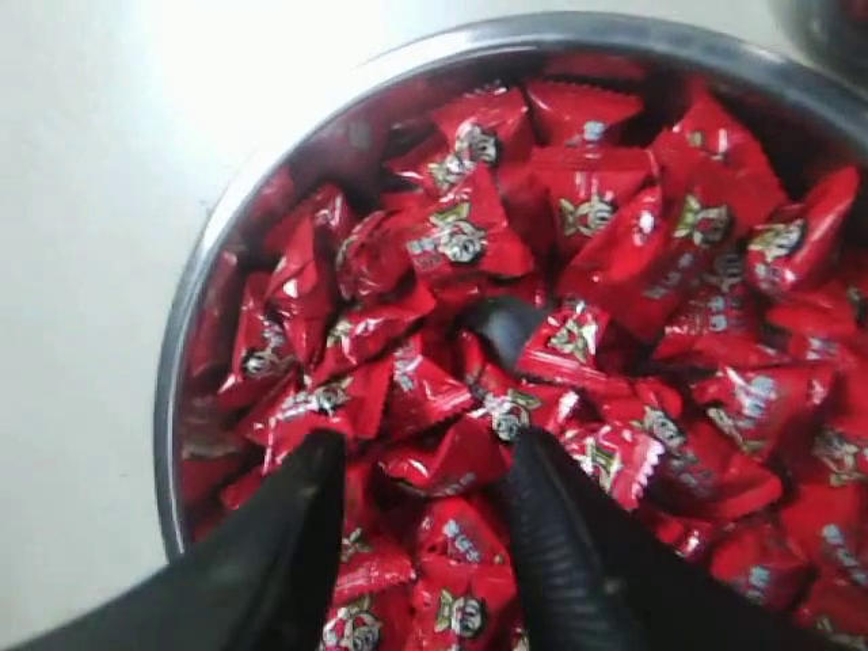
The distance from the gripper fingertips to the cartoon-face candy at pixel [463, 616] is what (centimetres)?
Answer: 8.5
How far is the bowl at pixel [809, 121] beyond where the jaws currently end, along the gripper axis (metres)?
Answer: 0.040
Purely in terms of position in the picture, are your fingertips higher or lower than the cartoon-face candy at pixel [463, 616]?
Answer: Higher
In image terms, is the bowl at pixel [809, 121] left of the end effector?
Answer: Nope
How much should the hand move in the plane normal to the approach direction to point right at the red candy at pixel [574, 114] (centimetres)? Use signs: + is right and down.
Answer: [3.8, -5.6]
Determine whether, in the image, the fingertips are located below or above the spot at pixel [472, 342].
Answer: Below
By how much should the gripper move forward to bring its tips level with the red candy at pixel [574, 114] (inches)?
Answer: 3.0
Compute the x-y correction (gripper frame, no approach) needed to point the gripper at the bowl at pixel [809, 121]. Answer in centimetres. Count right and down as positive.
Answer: [7.8, -5.7]
